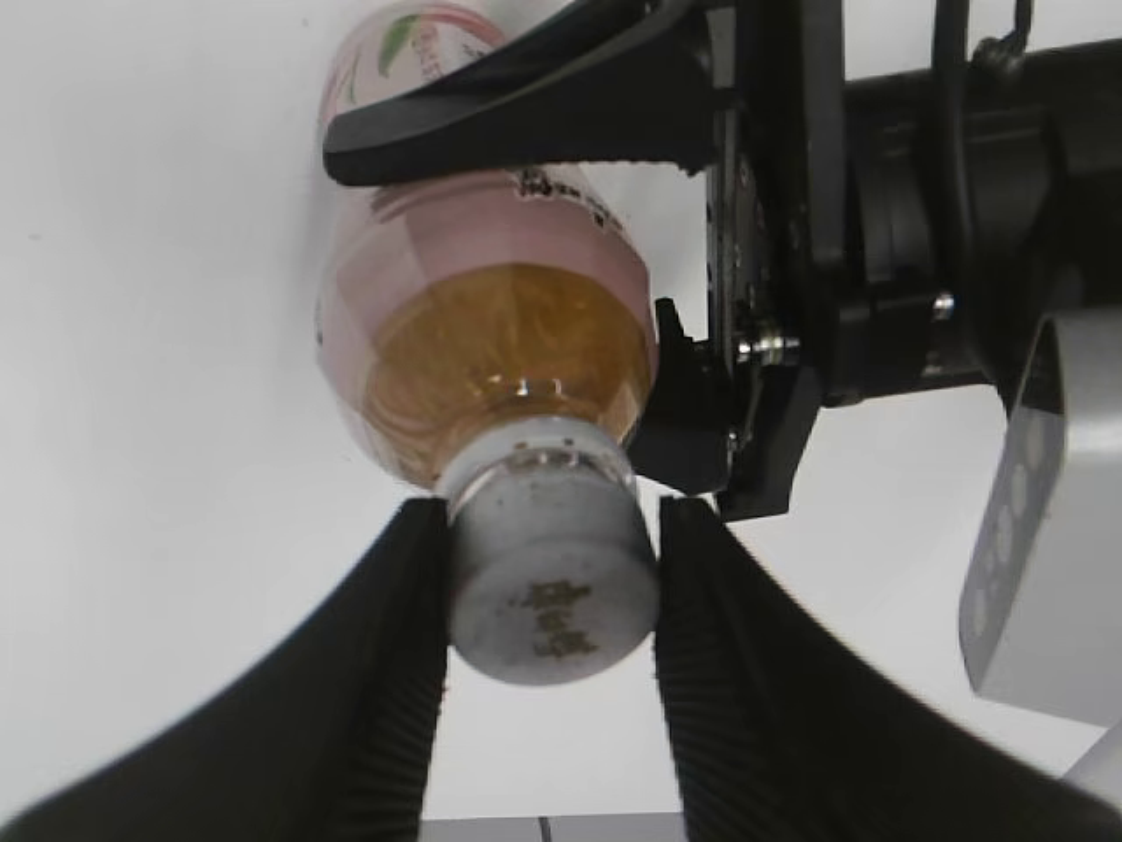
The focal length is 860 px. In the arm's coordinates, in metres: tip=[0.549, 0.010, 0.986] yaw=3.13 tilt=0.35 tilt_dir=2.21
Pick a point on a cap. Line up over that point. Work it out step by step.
Cap: pixel (553, 588)
Spot straight below the gripper: (556, 569)
Gap right in the image ~ -0.003 m
Gap up in the image ~ 0.011 m, after correcting for the viewing angle (in raw pixels, the point is below the landing spot)
Image right, in the arm's axes = (cos(yaw), sin(yaw)) = (cos(3.13), sin(3.13)) = (-1.000, 0.012)
Image up, in the arm's axes = (-sin(yaw), cos(yaw)) = (-0.012, -1.000)
Move = gap right * image right + gap up * image up = -0.003 * (-1.000, 0.012) + 0.011 * (-0.012, -1.000) = (0.003, -0.011) m
Target = tip + move = (0.549, 0.010) + (0.003, -0.011) = (0.552, -0.001) m
Distance to move = sqrt(0.003**2 + (-0.011)**2) = 0.011 m
Lined up before moving (within 0.02 m)? 0.011 < 0.02, so yes
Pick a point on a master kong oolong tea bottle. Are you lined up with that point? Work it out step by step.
Master kong oolong tea bottle: pixel (482, 360)
Spot straight below the gripper: (556, 569)
Gap right in the image ~ -0.005 m
Gap up in the image ~ 0.017 m
Image right, in the arm's axes = (cos(yaw), sin(yaw)) = (cos(3.13), sin(3.13)) = (-1.000, 0.012)
Image up, in the arm's axes = (-sin(yaw), cos(yaw)) = (-0.012, -1.000)
Move = gap right * image right + gap up * image up = -0.005 * (-1.000, 0.012) + 0.017 * (-0.012, -1.000) = (0.005, -0.017) m
Target = tip + move = (0.549, 0.010) + (0.005, -0.017) = (0.554, -0.007) m
Distance to move = sqrt(0.005**2 + (-0.017)**2) = 0.018 m
Lined up (within 0.02 m)? 0.018 < 0.02, so yes
